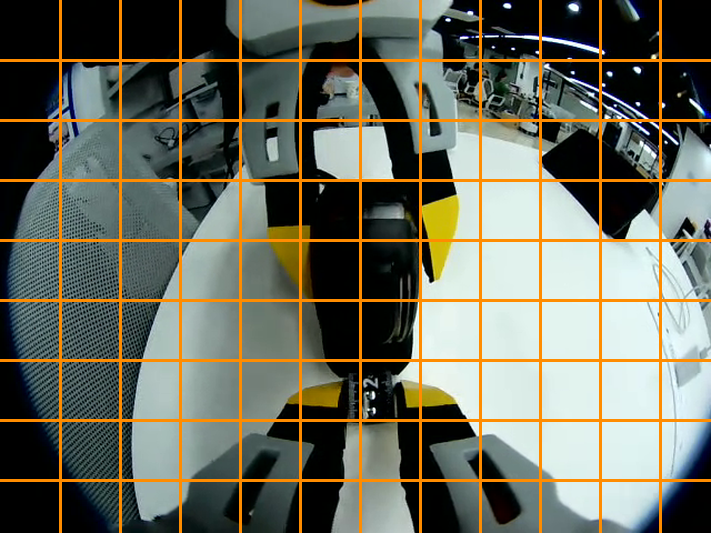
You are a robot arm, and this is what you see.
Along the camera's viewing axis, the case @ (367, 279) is 81 millimetres out.
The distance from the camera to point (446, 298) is 157 millimetres.
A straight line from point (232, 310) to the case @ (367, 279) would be 126 millimetres long.
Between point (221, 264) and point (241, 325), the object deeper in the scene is point (221, 264).
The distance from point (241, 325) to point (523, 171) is 432 millimetres.
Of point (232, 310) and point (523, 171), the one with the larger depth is point (523, 171).
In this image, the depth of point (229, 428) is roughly 102 millimetres.
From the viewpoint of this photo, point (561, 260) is 178 millimetres away.
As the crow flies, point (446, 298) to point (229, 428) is 167 millimetres.
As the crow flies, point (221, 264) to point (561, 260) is 328 millimetres.
